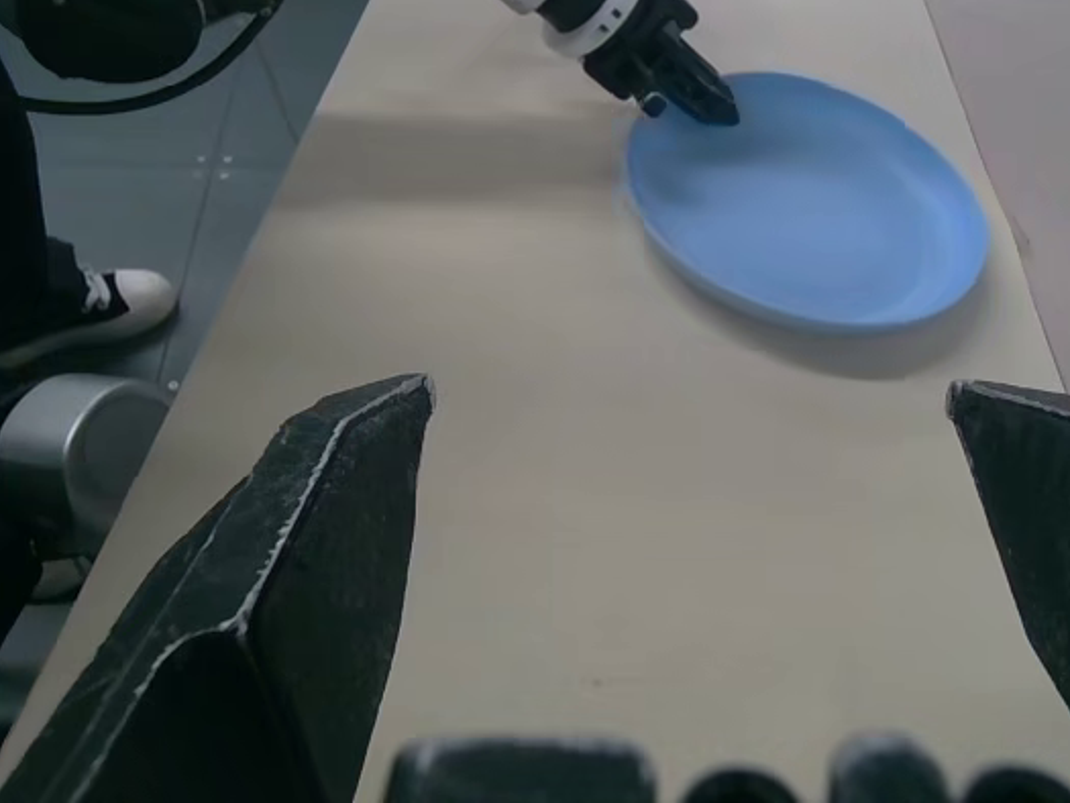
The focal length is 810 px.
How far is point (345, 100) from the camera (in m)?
0.43
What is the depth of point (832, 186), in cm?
45.1
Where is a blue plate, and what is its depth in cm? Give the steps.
Pixel: (810, 204)
Edge pixels: (631, 138), (981, 273)
Size in the image = sqrt((981 - 631)^2 + (273 - 138)^2) = 375 px
Actual size: about 19.2 cm
Depth = focal length * actual size / size in the image = 810 * 19.2 / 375 = 41.5 cm
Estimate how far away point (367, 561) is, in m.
0.08
